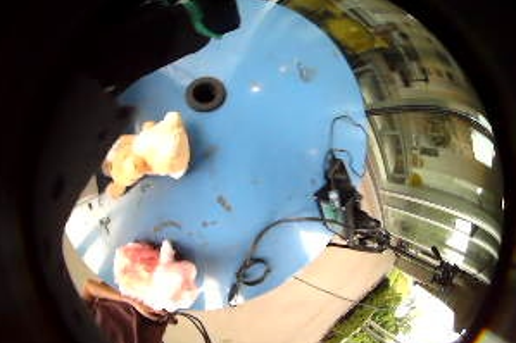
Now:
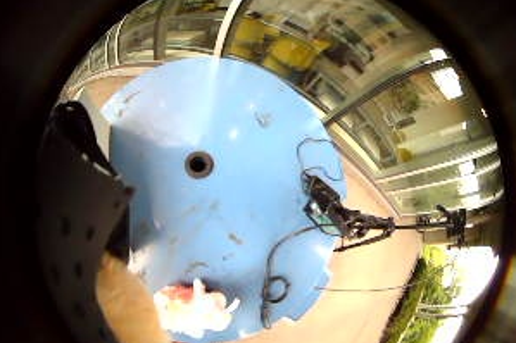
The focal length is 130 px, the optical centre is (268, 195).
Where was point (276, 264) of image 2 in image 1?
[264, 246]
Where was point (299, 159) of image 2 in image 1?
[330, 134]
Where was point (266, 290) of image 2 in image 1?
[244, 270]
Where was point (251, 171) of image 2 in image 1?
[271, 124]
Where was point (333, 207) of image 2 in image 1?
[353, 206]
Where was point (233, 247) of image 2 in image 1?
[219, 213]
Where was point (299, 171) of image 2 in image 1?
[325, 148]
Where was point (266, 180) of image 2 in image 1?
[286, 142]
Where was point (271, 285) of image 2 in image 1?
[251, 266]
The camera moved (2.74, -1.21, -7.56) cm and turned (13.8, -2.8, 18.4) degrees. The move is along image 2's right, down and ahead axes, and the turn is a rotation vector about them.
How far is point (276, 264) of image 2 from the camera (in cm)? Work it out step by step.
In image 1: (264, 246)
Lens distortion: too large to triangulate
Depth by eye ~ 32.5 cm
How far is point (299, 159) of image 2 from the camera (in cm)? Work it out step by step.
In image 1: (330, 134)
Lens distortion: too large to triangulate
Depth by eye ~ 39.1 cm
